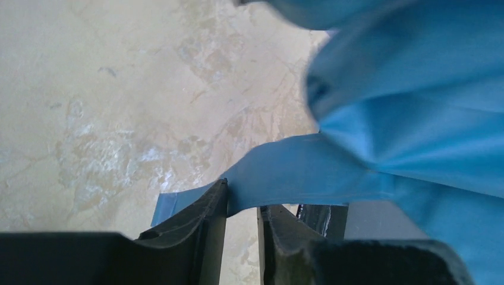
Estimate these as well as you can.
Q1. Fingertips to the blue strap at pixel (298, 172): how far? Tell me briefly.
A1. The blue strap at pixel (298, 172) is located 46 mm from the end effector's fingertips.

